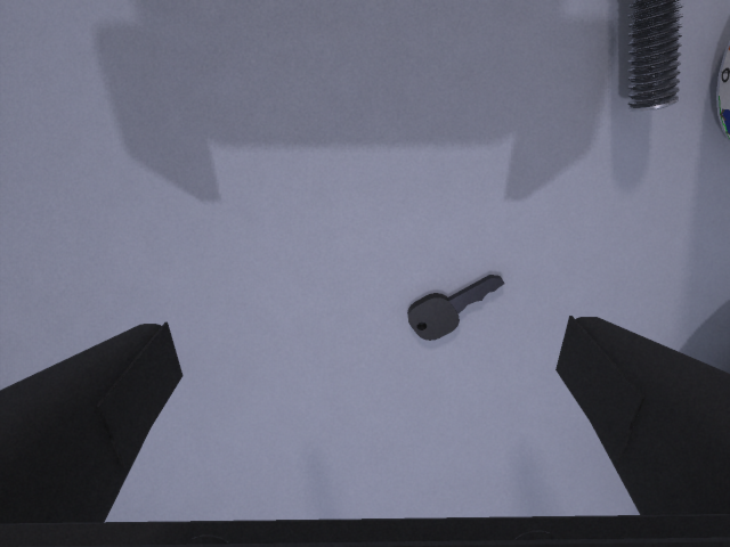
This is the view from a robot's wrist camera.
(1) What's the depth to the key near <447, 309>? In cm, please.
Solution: 15.0
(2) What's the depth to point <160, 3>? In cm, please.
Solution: 10.9
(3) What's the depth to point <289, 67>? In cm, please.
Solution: 11.6
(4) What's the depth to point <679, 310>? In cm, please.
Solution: 15.3
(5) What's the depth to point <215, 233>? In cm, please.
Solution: 14.1
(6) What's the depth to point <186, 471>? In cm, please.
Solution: 20.4
